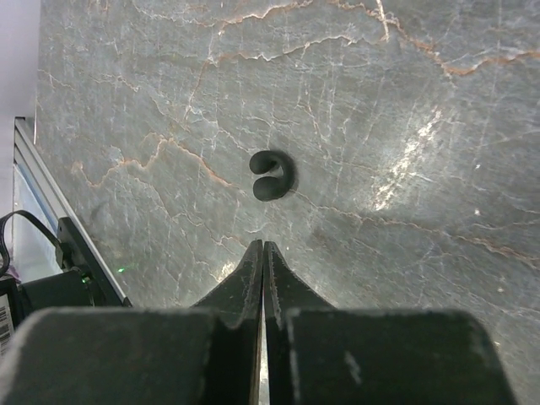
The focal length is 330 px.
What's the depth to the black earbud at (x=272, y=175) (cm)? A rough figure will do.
The distance between the camera and the black earbud at (x=272, y=175) comes out to 18 cm.
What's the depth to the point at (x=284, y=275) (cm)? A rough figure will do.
The distance between the camera and the point at (x=284, y=275) comes out to 10 cm.
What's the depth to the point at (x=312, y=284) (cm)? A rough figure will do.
The distance between the camera and the point at (x=312, y=284) comes out to 17 cm.
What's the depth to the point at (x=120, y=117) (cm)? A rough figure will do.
The distance between the camera and the point at (x=120, y=117) comes out to 28 cm.
